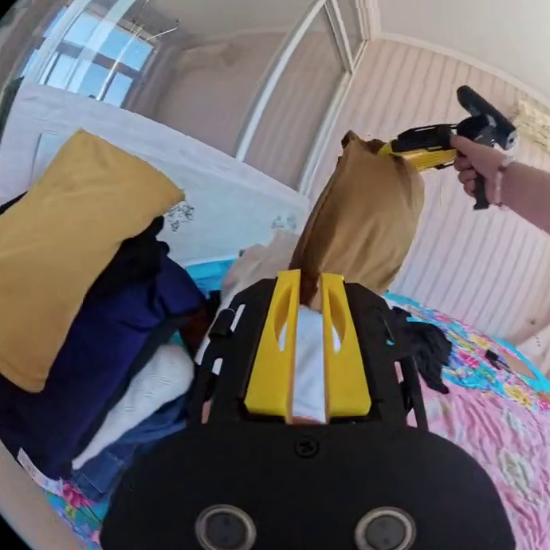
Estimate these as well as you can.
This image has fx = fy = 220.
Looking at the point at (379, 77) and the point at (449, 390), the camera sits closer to the point at (449, 390).
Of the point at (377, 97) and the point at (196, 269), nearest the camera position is the point at (196, 269).
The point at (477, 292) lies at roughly 1296 mm from the camera.
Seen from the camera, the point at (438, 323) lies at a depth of 1186 mm.
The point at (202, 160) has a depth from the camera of 702 mm.
